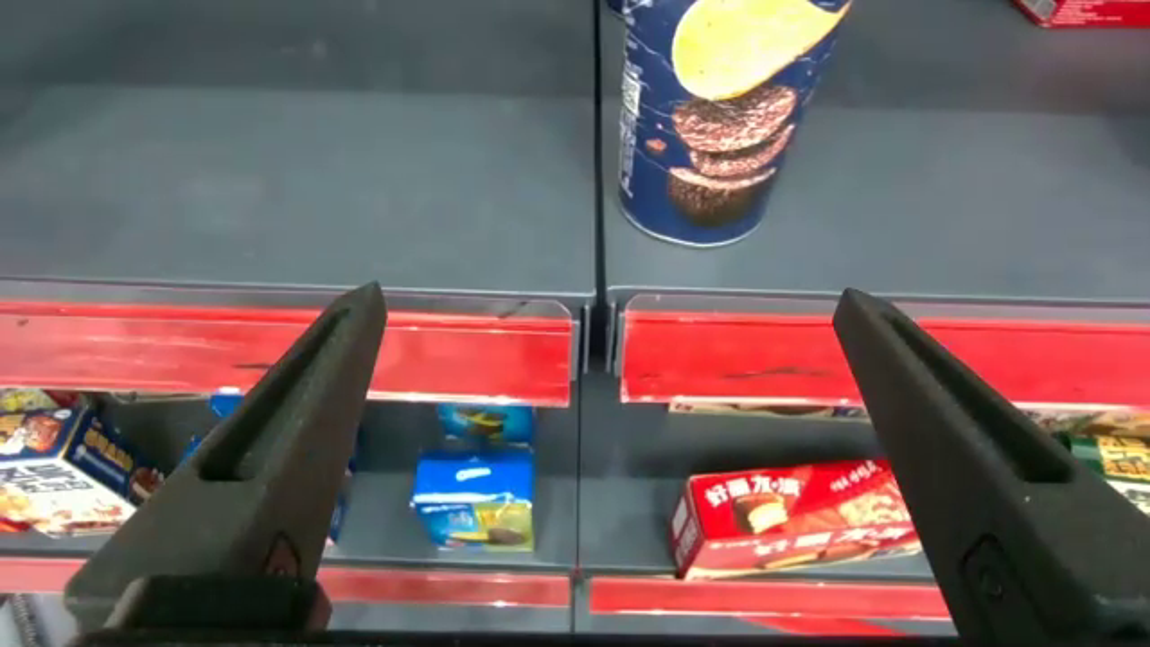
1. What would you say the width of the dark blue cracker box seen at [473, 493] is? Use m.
Just about 0.096 meters.
